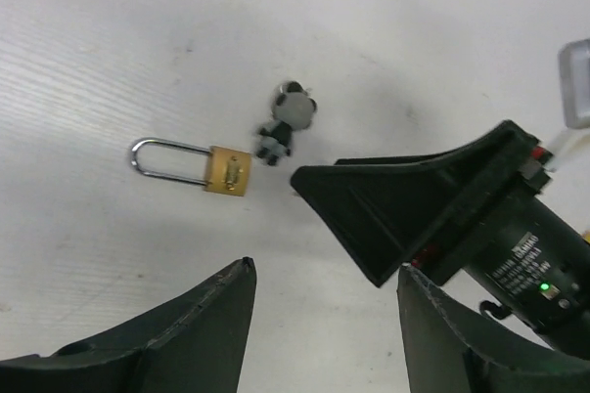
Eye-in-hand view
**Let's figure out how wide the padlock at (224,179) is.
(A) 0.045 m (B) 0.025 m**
B

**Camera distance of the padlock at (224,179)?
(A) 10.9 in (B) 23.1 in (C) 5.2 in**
A

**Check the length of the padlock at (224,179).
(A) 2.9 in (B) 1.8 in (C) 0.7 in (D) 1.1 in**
A

